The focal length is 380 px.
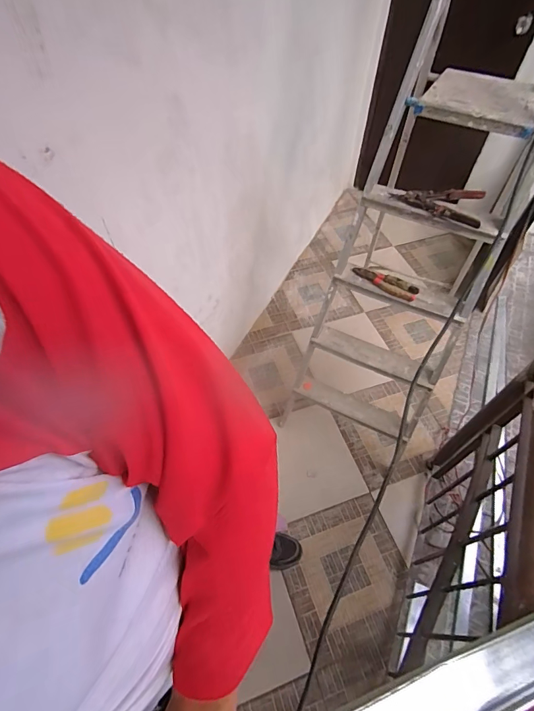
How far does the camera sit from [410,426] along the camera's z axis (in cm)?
137.6

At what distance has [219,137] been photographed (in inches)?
40.79

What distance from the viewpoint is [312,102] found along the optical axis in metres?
1.78

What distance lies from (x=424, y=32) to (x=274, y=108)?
2.078 feet

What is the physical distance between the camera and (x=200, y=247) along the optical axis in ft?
3.96

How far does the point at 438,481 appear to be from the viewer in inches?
56.68

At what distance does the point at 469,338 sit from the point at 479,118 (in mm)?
1350

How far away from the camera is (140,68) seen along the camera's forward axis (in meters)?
0.73

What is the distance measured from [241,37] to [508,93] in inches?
27.84

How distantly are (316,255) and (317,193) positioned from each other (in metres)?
0.45

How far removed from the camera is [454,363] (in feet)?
6.05

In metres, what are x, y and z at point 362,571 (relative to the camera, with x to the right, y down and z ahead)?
(0.332, 0.747, 1.318)

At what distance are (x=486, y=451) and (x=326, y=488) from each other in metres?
0.57

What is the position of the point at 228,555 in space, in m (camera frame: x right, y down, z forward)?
(-0.031, 0.161, 0.305)

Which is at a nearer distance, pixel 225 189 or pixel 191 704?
pixel 191 704

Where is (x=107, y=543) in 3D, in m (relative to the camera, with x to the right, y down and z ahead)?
(-0.089, 0.105, 0.213)

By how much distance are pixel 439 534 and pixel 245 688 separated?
782 mm

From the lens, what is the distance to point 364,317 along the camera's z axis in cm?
204.7

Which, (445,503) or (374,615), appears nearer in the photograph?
(374,615)

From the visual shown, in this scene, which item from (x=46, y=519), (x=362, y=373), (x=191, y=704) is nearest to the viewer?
(x=46, y=519)

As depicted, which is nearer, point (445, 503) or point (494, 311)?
point (445, 503)

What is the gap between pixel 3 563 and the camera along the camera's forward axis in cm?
15.1

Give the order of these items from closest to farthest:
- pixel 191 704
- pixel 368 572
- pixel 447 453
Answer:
pixel 191 704, pixel 368 572, pixel 447 453
